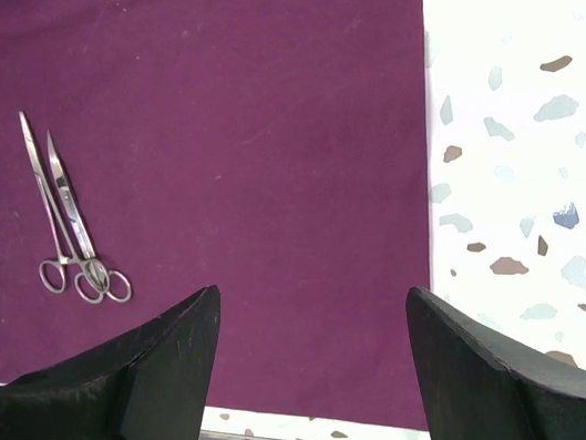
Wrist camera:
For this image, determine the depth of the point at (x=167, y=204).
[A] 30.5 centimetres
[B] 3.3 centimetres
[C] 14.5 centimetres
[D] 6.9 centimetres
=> [A] 30.5 centimetres
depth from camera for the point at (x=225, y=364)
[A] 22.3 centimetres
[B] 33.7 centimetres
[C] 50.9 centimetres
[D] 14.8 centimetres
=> [B] 33.7 centimetres
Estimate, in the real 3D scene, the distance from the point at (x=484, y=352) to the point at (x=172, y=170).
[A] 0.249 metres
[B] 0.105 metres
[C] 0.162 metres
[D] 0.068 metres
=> [A] 0.249 metres
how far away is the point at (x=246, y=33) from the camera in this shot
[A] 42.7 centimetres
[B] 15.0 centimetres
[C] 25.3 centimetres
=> [C] 25.3 centimetres
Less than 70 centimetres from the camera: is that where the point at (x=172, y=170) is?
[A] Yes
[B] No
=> [A] Yes
